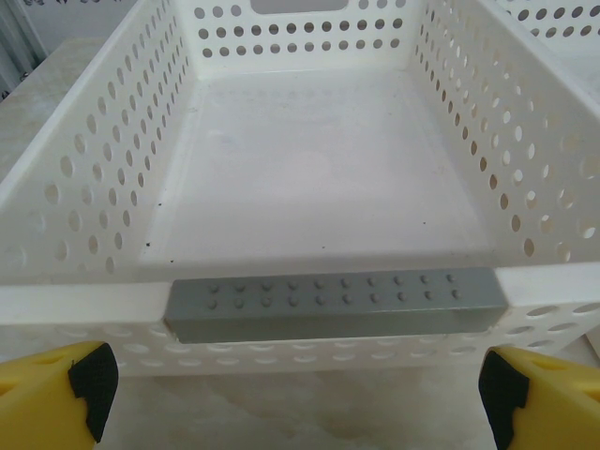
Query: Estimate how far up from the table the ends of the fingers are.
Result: The tips are 6.6 cm up.
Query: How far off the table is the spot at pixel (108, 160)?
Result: Its height is 5.0 cm.
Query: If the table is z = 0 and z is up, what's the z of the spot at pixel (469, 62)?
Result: It's 5.4 cm up.
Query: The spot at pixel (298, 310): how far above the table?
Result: Its height is 8.0 cm.
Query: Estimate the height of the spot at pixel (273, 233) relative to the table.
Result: Its height is 0.0 cm.
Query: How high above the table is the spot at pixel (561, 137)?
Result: It's 6.8 cm up.
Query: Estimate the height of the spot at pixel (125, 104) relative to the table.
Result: It's 5.7 cm up.
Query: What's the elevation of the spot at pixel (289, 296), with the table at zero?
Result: Its height is 8.1 cm.
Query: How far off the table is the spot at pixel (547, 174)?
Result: Its height is 5.3 cm.
